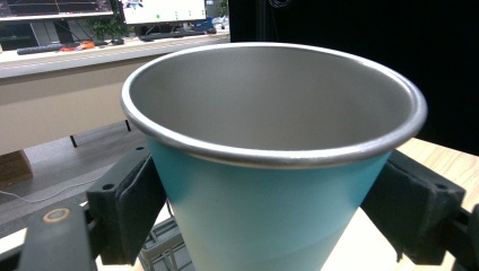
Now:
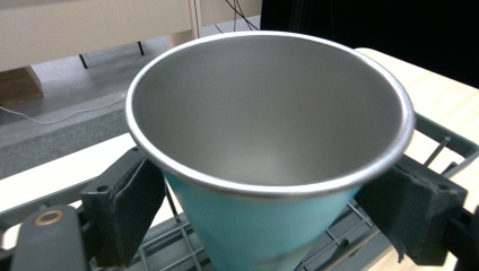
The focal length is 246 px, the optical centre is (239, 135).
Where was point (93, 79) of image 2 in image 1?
[82, 156]
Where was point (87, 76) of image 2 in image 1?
[77, 154]
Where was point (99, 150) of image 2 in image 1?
hidden
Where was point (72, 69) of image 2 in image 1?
[62, 149]
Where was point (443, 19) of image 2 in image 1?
hidden
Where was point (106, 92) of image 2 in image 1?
[96, 166]
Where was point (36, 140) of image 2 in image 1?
[25, 219]
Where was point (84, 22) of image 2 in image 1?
[82, 106]
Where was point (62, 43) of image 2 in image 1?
[61, 125]
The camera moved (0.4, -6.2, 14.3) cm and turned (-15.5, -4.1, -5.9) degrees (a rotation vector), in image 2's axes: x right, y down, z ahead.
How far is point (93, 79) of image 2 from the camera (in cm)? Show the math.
Match in image 1: (82, 156)
Lens distortion: small
With the camera's turn undone = (82, 156) rotated by (15.5, 4.1, 5.9) degrees = (105, 74)
Parallax in x = 105 − 93 = 12 px
Pixels from centre = 105 − 239 = -134 px
Depth = (focal length × move right − pixels from centre × move ahead) ÷ parallax = (246 × 0.4 − (-134) × 14.3) ÷ 12 = (98.4 − (-1916.2)) ÷ 12 = 2014.6 ÷ 12 = 167.9 cm
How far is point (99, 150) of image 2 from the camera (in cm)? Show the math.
Match in image 1: hidden, so can't triangulate
Depth ≈ 28.2 cm
